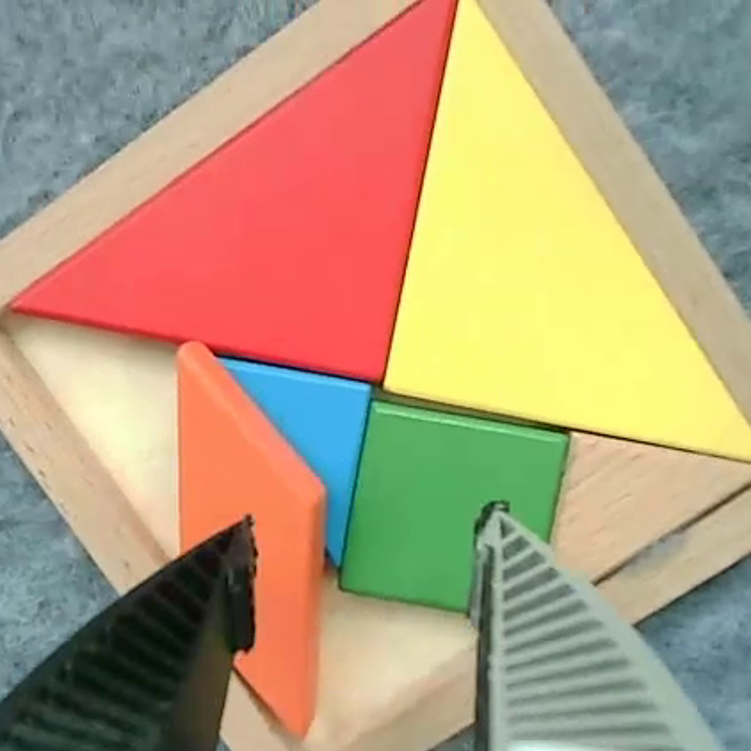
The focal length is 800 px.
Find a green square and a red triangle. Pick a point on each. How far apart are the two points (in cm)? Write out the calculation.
Green square: at (431, 467), depth ~ 14.0 cm
Red triangle: at (269, 253), depth ~ 13.8 cm
Offset in the image plane ~ 4.6 cm
Depth offset = 14.0 - 13.8 = 0.2 cm
Total distance = sqrt(offset in the image plane**2 + depth offset**2) = sqrt(4.6**2 + 0.2**2) = 4.6 cm
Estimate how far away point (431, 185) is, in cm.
13.6
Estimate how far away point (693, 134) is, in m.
0.142
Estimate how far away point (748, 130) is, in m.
0.141
